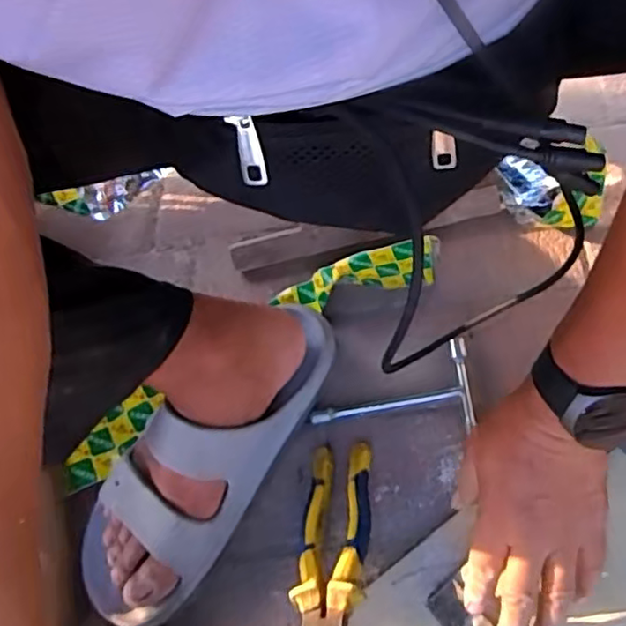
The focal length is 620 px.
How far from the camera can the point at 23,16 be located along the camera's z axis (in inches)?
8.04

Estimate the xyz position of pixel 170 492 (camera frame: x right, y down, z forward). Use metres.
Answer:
(-0.100, 0.130, 0.496)

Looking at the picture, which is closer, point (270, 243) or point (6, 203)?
point (6, 203)

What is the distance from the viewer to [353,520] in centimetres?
48.4

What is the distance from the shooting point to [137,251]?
69.8 centimetres

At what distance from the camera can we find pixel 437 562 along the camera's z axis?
0.480 meters

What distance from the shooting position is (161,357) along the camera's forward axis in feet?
1.523

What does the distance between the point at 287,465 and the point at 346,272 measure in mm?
176

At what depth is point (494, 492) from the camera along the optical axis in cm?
40.3

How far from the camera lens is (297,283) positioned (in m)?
0.635

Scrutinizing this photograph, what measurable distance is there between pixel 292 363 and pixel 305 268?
139 millimetres

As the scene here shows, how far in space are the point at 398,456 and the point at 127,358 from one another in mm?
231

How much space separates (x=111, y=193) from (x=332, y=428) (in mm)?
353

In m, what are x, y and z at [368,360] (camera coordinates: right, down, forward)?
(0.055, 0.043, 0.582)

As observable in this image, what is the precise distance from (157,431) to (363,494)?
0.536 feet

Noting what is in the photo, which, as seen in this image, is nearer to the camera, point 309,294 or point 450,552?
point 450,552

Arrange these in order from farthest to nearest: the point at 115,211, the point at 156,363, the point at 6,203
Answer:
the point at 115,211
the point at 156,363
the point at 6,203

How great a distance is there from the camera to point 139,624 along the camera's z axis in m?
0.504

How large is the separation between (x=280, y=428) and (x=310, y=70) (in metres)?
0.347

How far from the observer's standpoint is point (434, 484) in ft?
1.690

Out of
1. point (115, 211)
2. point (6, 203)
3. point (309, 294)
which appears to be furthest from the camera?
point (115, 211)

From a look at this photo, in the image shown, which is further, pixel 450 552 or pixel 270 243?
pixel 270 243

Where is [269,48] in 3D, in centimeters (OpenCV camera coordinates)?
(-1.5, -9.7, 22.5)
